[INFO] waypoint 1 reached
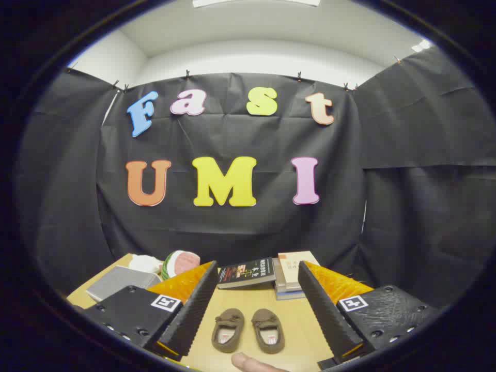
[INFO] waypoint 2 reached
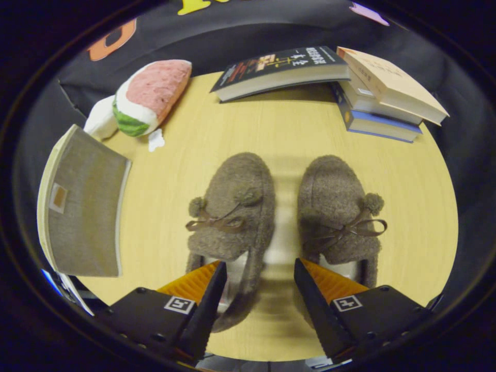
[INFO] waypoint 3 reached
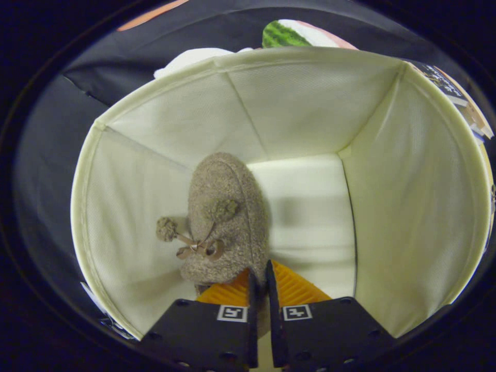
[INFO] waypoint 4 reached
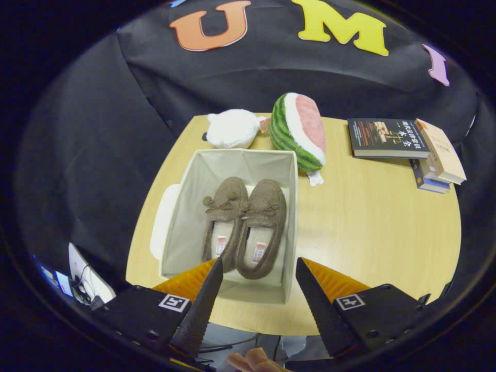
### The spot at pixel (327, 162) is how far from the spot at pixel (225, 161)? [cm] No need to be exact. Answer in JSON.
{"result_cm": 29}

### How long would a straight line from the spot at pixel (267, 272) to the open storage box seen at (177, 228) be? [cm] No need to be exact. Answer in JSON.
{"result_cm": 19}

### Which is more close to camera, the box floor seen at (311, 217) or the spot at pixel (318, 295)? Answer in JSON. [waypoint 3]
{"result": "spot at pixel (318, 295)"}

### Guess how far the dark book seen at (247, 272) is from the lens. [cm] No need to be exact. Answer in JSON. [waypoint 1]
{"result_cm": 61}

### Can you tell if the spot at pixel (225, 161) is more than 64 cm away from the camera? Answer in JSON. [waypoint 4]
{"result": false}

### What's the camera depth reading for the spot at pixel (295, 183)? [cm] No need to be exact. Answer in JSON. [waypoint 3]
{"result_cm": 20}

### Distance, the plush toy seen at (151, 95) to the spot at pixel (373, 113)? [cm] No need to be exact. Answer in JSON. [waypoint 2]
{"result_cm": 41}

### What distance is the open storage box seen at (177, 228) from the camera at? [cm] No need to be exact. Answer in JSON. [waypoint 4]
{"result_cm": 25}

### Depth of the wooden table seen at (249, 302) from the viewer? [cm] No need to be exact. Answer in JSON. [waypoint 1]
{"result_cm": 48}

